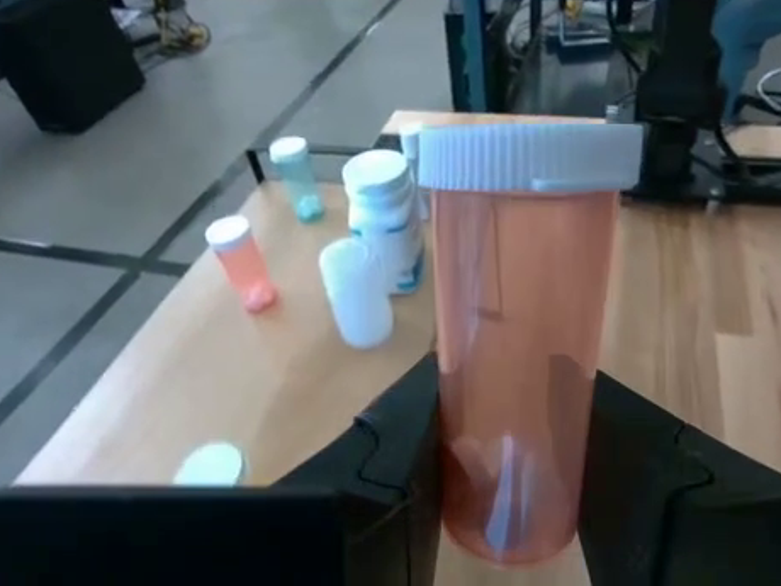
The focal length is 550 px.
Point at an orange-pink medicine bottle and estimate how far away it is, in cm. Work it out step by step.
Position in the image: (228, 235)
Edge pixels: (221, 218), (266, 308)
Span in the image = √((266 − 221)² + (308 − 218)²) = 101 px
Physical span ≈ 6.4 cm
Distance = focal length × physical span / span in the image = 550 × 6.4 / 101 = 34.9 cm
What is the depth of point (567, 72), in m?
2.63
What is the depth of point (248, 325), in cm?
35.3
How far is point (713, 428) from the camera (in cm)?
43.1
